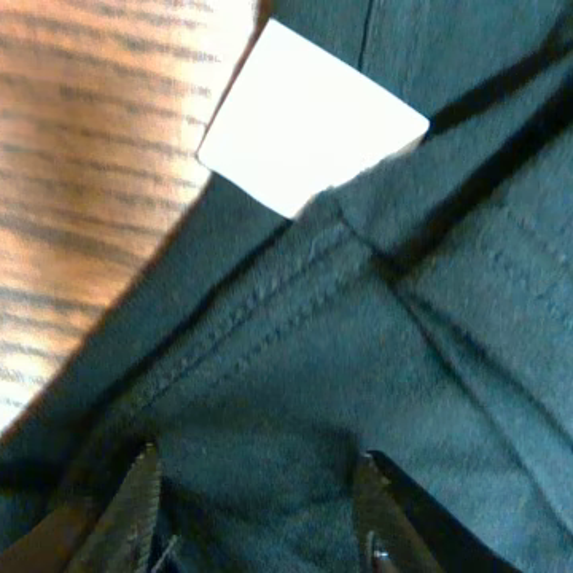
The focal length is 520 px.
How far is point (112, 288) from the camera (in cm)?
9.8
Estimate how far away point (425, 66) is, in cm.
9.5
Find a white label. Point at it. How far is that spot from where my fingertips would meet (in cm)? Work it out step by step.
Where the fingertips would meet: at (254, 471), depth ≈ 9.5 cm
White label: at (309, 124), depth ≈ 9.3 cm
Ahead = object depth - fingertip depth = 9.3 - 9.5 = -0.2 cm
Right of the fingertips ≈ 1.0 cm
Down from the fingertips ≈ -6.3 cm
Distance = sqrt(ahead^2 + right^2 + down^2) = sqrt((-0.2)^2 + 1.0^2 + (-6.3)^2) = 6.4 cm
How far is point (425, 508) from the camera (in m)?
0.07
